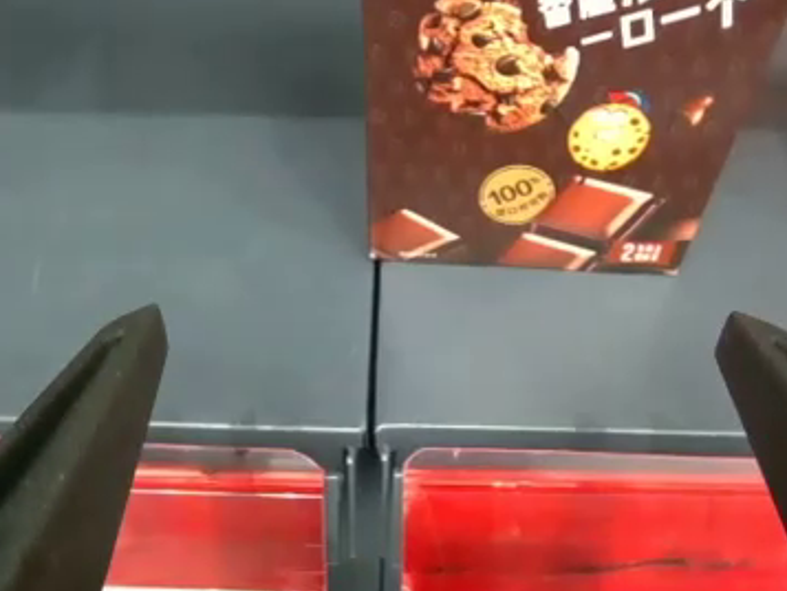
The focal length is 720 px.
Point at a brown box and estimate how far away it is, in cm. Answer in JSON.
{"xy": [563, 69], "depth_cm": 16.8}
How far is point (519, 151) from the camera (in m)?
0.185
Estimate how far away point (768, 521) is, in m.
0.178
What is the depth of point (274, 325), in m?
0.204
